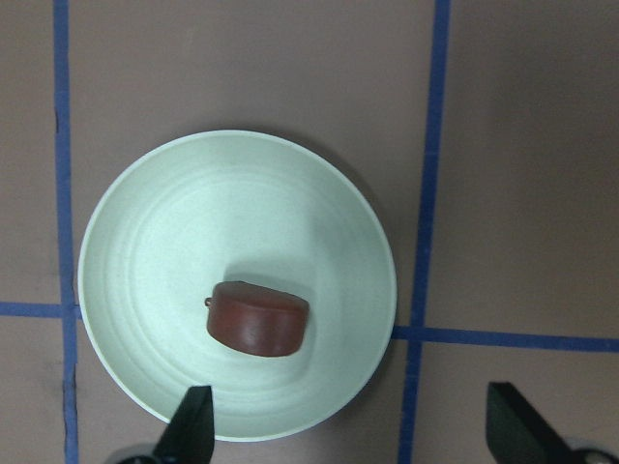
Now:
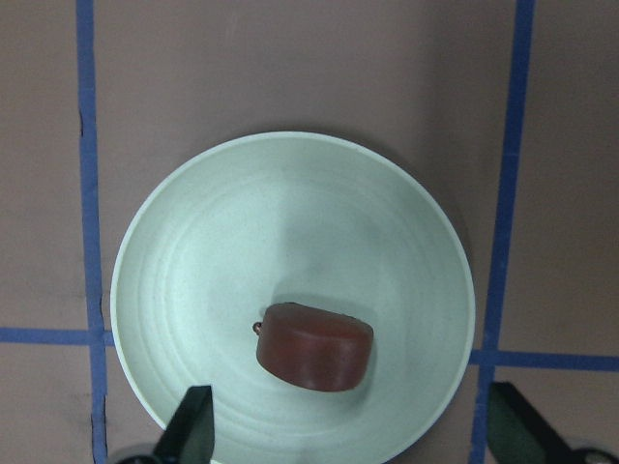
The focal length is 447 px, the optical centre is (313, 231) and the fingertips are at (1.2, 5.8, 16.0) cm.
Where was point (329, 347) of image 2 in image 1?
[270, 319]
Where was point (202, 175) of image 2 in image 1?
[160, 167]
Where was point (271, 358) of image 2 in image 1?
[220, 329]
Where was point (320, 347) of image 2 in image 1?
[263, 319]
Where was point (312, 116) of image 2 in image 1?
[257, 118]
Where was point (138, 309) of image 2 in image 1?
[104, 286]
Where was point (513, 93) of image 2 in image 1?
[432, 100]
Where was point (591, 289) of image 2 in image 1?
[506, 274]
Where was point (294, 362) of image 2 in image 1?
[240, 332]
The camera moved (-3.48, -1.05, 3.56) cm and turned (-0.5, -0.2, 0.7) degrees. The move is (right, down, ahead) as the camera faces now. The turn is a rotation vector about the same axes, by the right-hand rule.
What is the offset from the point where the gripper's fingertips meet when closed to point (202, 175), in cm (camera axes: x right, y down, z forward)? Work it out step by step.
Same point in image 1: (160, 167)
Lens distortion: small
Without the rotation = (160, 167) rotated by (0.5, 0.2, -0.7) degrees = (161, 165)
Shift in x = 161 - 202 = -41 px
Pixels from centre = 161 - 313 = -152 px
Depth = (focal length * move right - pixels from centre * move ahead) / shift = (447 * (-3.48) - (-152) * 3.56) / (-41) = (-1555.56 - (-541.12)) / (-41) = -1014.44 / (-41) = 24.7 cm
Right of the camera = (x - centre x) * depth / focal length = (202 - 313) * 24.7 / 447 = -6.1 cm
Down from the camera = (y - centre y) * depth / focal length = (175 - 231) * 24.7 / 447 = -3.1 cm
From the fingertips = (right, down, depth) - fingertips = (-6.1, -3.1, 24.7) - (1.2, 5.8, 16.0) = (-7.3, -8.9, 8.7) cm
If I closed now, would that point be between the fingertips? no
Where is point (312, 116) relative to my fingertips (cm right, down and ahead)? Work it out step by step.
Same point in image 1: (257, 118)
Lens distortion: small
Without the rotation = (257, 118) rotated by (0.5, 0.2, -0.7) degrees = (257, 115)
Shift in x = 257 - 312 = -55 px
Pixels from centre = 257 - 313 = -56 px
Depth = (focal length * move right - pixels from centre * move ahead) / shift = (447 * (-3.48) - (-56) * 3.56) / (-55) = (-1555.56 - (-199.36)) / (-55) = -1356.2 / (-55) = 24.7 cm
Right of the camera = (x - centre x) * depth / focal length = (312 - 313) * 24.7 / 447 = -0.1 cm
Down from the camera = (y - centre y) * depth / focal length = (116 - 231) * 24.7 / 447 = -6.4 cm
From the fingertips = (right, down, depth) - fingertips = (-0.1, -6.4, 24.7) - (1.2, 5.8, 16.0) = (-1.3, -12.2, 8.7) cm
If I closed now, would that point be between the fingertips? no
